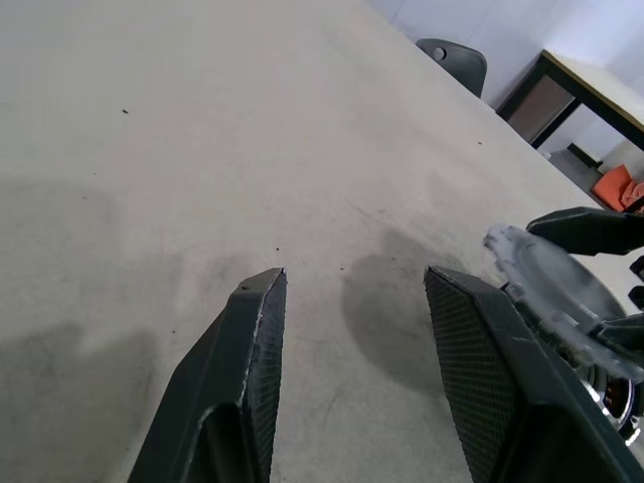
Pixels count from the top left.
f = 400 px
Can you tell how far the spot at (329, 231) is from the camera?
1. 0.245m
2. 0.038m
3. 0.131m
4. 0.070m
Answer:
1. 0.245m
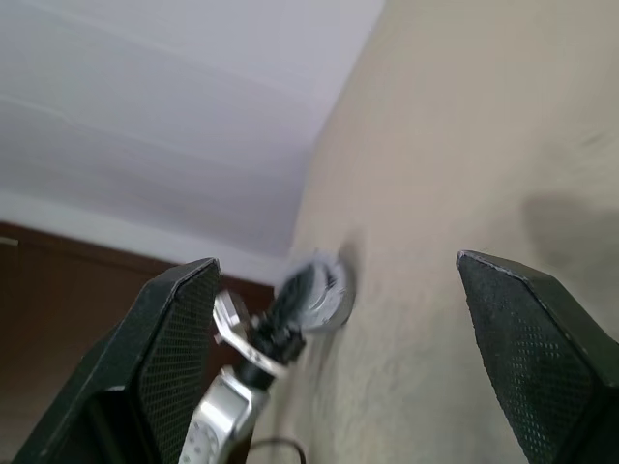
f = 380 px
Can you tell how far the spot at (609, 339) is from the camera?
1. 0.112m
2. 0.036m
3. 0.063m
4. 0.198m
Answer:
3. 0.063m
